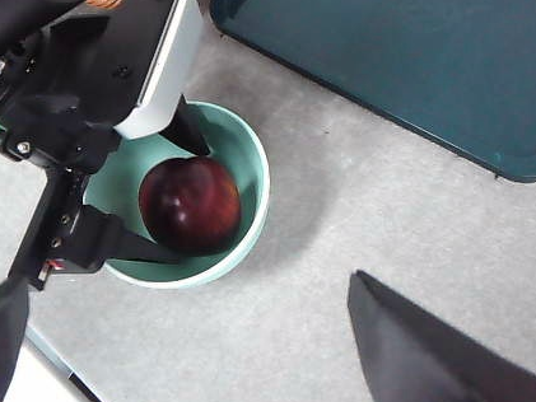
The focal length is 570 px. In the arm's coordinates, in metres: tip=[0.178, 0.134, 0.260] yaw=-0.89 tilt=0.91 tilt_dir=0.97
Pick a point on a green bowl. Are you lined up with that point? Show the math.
Green bowl: pixel (236, 145)
Going straight down, the gripper lands at: (332, 398)
Offset right in the picture ≈ -0.037 m
Offset up in the picture ≈ 0.142 m
Picture right, in the arm's axes = (cos(yaw), sin(yaw)) = (cos(-0.89), sin(-0.89)) = (0.629, -0.777)
Picture up, in the arm's axes = (-sin(yaw), cos(yaw)) = (0.777, 0.629)
Move = offset right * picture right + offset up * picture up = -0.037 * (0.629, -0.777) + 0.142 * (0.777, 0.629) = (0.087, 0.118) m
Target = tip + move = (0.178, 0.134) + (0.087, 0.118) = (0.265, 0.252) m
Distance to move = sqrt(0.087^2 + 0.118^2) = 0.147 m
Lined up (within 0.02 m)? 0.147 >= 0.02, so no
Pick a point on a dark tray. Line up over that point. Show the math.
Dark tray: pixel (430, 12)
Going straight down, the gripper lands at: (332, 398)
Offset right in the picture ≈ 0.094 m
Offset up in the picture ≈ 0.239 m
Picture right, in the arm's axes = (cos(yaw), sin(yaw)) = (cos(-0.89), sin(-0.89)) = (0.629, -0.777)
Picture up, in the arm's axes = (-sin(yaw), cos(yaw)) = (0.777, 0.629)
Move = offset right * picture right + offset up * picture up = 0.094 * (0.629, -0.777) + 0.239 * (0.777, 0.629) = (0.245, 0.077) m
Target = tip + move = (0.178, 0.134) + (0.245, 0.077) = (0.423, 0.211) m
Distance to move = sqrt(0.245^2 + 0.077^2) = 0.257 m
Lined up already (within 0.02 m)? 0.257 >= 0.02, so no
